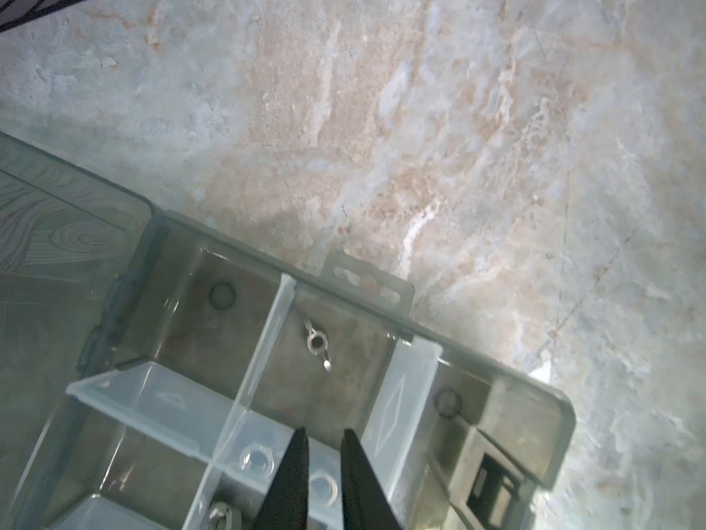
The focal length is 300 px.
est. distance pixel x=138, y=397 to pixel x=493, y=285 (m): 0.189
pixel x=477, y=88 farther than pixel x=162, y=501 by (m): 0.037
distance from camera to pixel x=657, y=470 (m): 0.182
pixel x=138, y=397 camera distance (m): 0.118
